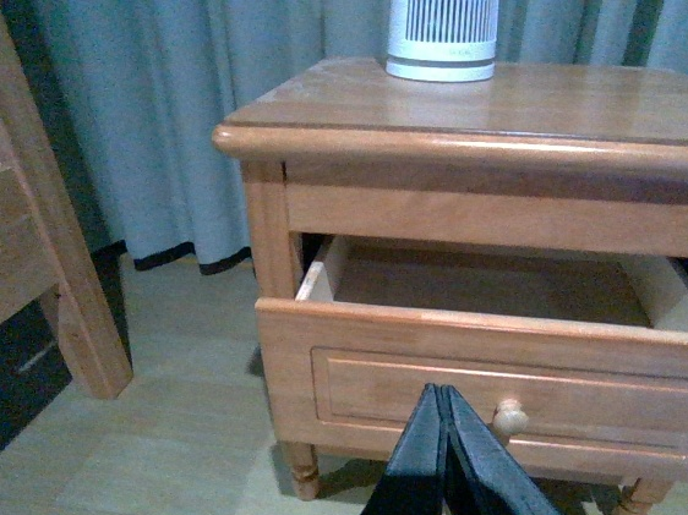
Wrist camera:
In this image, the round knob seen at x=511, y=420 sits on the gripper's right.
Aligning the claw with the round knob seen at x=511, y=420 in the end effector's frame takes 0.075 metres right and 0.173 metres down.
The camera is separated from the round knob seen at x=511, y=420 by 0.341 metres.
